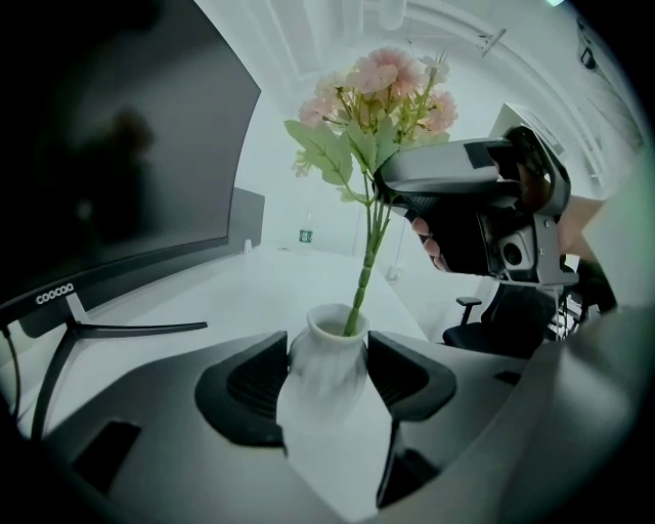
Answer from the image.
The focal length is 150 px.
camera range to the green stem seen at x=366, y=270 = 0.094 meters
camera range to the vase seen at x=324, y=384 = 0.072 meters
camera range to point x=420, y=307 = 1.027 meters
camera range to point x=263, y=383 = 0.061 meters
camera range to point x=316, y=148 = 0.091 meters
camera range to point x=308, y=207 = 0.946 meters
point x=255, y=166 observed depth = 0.579 meters
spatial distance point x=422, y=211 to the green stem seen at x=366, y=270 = 0.067 meters
